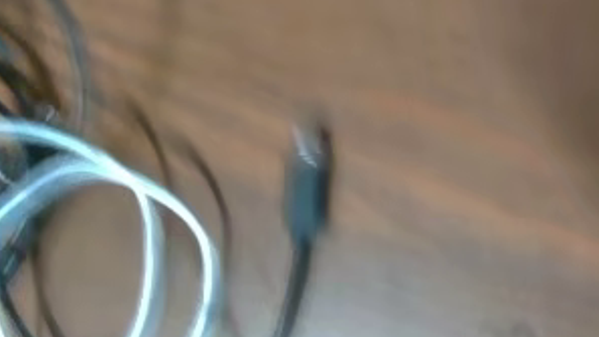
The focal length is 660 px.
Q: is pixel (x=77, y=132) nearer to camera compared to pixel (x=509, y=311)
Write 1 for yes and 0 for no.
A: 0
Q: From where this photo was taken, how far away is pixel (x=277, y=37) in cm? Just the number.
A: 27.9
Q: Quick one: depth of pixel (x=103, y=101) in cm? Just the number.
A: 30.7
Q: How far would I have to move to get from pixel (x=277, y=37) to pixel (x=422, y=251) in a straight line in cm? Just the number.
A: 10.9
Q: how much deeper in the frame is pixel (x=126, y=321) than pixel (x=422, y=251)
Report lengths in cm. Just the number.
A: 4.1
